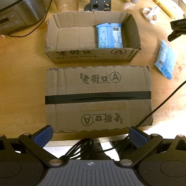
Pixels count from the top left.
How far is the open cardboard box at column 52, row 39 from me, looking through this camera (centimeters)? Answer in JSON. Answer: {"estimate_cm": 29.5}
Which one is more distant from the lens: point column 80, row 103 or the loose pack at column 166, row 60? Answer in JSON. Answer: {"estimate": "loose pack at column 166, row 60"}
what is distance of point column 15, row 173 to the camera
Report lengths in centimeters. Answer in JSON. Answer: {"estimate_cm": 4.4}
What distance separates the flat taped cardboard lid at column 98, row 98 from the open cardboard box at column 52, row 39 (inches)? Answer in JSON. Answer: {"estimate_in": 8.1}
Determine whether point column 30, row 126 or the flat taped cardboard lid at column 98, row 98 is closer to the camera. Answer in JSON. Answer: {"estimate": "flat taped cardboard lid at column 98, row 98"}
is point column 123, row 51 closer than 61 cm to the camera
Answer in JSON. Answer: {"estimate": true}
